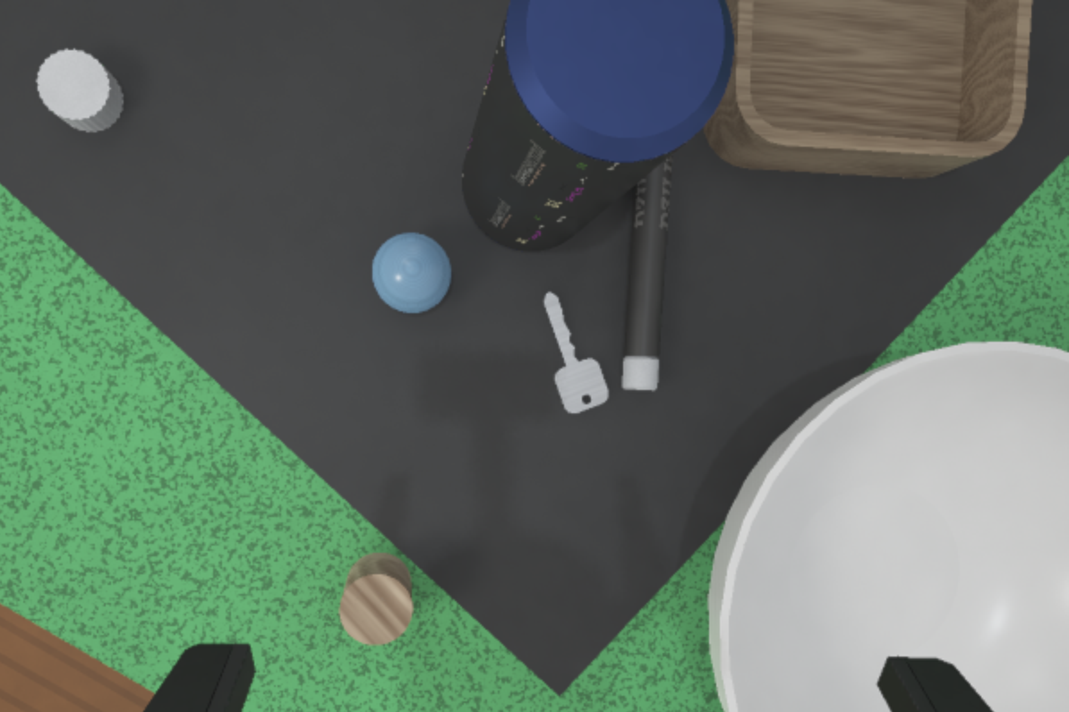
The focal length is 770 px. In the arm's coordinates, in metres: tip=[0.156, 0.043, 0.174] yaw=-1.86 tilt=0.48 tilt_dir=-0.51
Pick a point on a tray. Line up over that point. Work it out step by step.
Tray: at (872, 84)
Where the gripper would land: (452, 465)
Gap right in the image ≈ 0.168 m
Gap up in the image ≈ 0.157 m
Image right, in the arm's axes = (cos(yaw), sin(yaw)) = (cos(-1.86), sin(-1.86)) = (-0.285, -0.958)
Image up, in the arm's axes = (-sin(yaw), cos(yaw)) = (0.958, -0.285)
Move = gap right × image right + gap up × image up = 0.168 × (-0.285, -0.958) + 0.157 × (0.958, -0.285) = (0.103, -0.206) m
Target = tip + move = (0.156, 0.043) + (0.103, -0.206) = (0.259, -0.163) m
Distance to move = √(0.103² + (-0.206)²) = 0.230 m
Lined up before the move (within 0.02 m)? 0.230 ≥ 0.02, so no
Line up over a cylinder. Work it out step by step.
Cylinder: at (376, 600)
Where the gripper would land: (452, 465)
Gap right in the image ≈ -0.028 m
Gap up in the image ≈ -0.045 m
Image right, in the arm's axes = (cos(yaw), sin(yaw)) = (cos(-1.86), sin(-1.86)) = (-0.285, -0.958)
Image up, in the arm's axes = (-sin(yaw), cos(yaw)) = (0.958, -0.285)
Move = gap right × image right + gap up × image up = -0.028 × (-0.285, -0.958) + (-0.045) × (0.958, -0.285) = (-0.035, 0.040) m
Target = tip + move = (0.156, 0.043) + (-0.035, 0.040) = (0.121, 0.083) m
Distance to move = √((-0.035)² + 0.040²) = 0.053 m
Lined up before the move (within 0.02 m)? 0.053 ≥ 0.02, so no
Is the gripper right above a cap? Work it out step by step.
Cap: at (79, 90)
Where the gripper would land: (452, 465)
Gap right in the image ≈ -0.134 m
Gap up in the image ≈ 0.131 m
Image right, in the arm's axes = (cos(yaw), sin(yaw)) = (cos(-1.86), sin(-1.86)) = (-0.285, -0.958)
Image up, in the arm's axes = (-sin(yaw), cos(yaw)) = (0.958, -0.285)
Move = gap right × image right + gap up × image up = -0.134 × (-0.285, -0.958) + 0.131 × (0.958, -0.285) = (0.164, 0.091) m
Target = tip + move = (0.156, 0.043) + (0.164, 0.091) = (0.320, 0.134) m
Distance to move = √(0.164² + 0.091²) = 0.188 m
Lined up (within 0.02 m)? 0.188 ≥ 0.02, so no
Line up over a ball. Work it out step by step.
Ball: at (410, 272)
Where the gripper would land: (452, 465)
Gap right in the image ≈ -0.019 m
Gap up in the image ≈ 0.071 m
Image right, in the arm's axes = (cos(yaw), sin(yaw)) = (cos(-1.86), sin(-1.86)) = (-0.285, -0.958)
Image up, in the arm's axes = (-sin(yaw), cos(yaw)) = (0.958, -0.285)
Move = gap right × image right + gap up × image up = -0.019 × (-0.285, -0.958) + 0.071 × (0.958, -0.285) = (0.073, -0.002) m
Target = tip + move = (0.156, 0.043) + (0.073, -0.002) = (0.229, 0.041) m
Distance to move = √(0.073² + (-0.002)²) = 0.073 m
Lined up before the move (within 0.02 m)? 0.073 ≥ 0.02, so no
